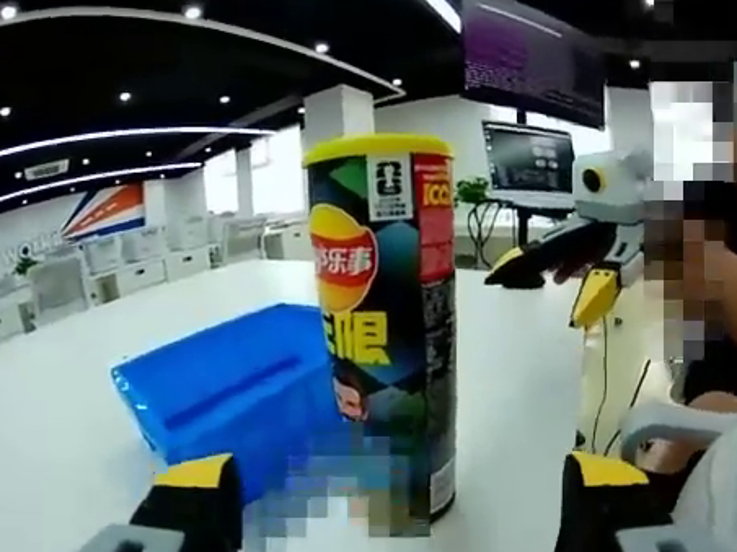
3D distance between the surface at column 374, row 450 and the surface at column 348, row 80: 4.96 m
the tall chip container seen at column 380, row 328 camera distance: 0.14 m
range to the surface at column 264, row 246: 3.01 m
camera depth of the surface at column 447, row 23: 2.42 m
